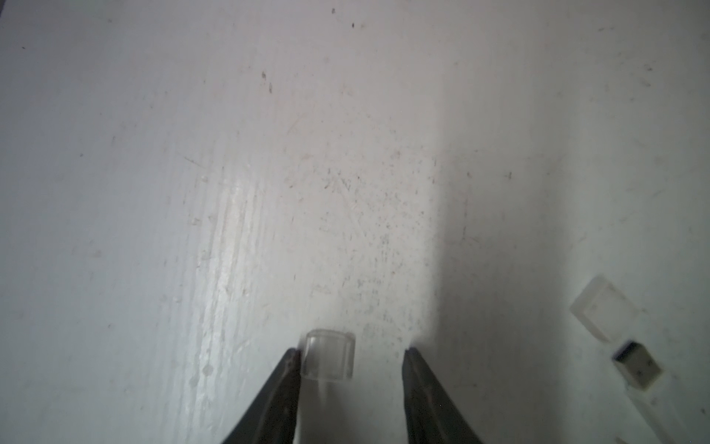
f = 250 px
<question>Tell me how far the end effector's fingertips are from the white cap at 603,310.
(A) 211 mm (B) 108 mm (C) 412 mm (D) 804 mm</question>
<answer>B</answer>
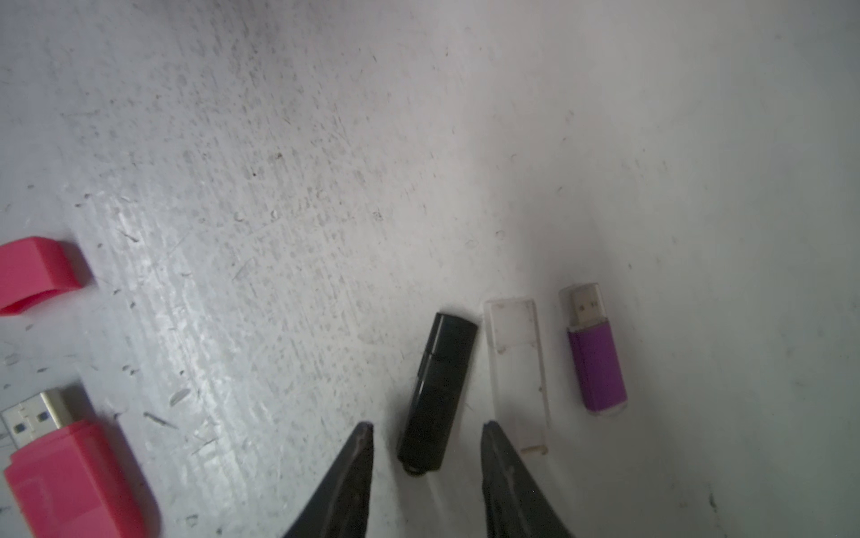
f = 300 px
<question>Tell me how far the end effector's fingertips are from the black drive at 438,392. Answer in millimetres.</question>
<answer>16 mm</answer>
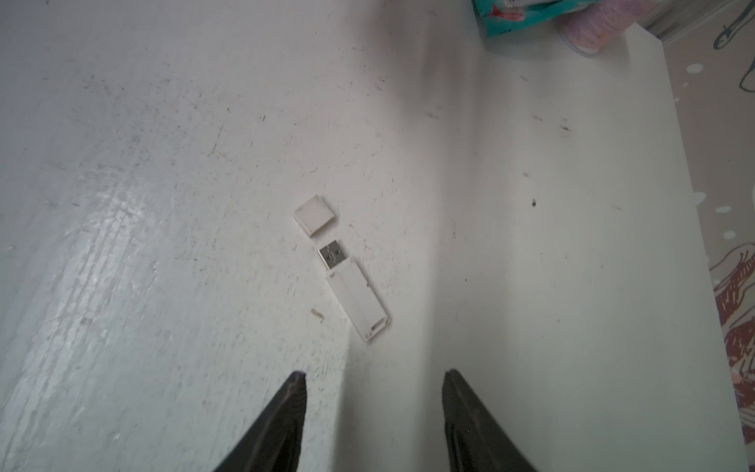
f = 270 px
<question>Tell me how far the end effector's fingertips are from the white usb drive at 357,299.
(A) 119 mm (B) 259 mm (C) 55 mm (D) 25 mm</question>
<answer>C</answer>
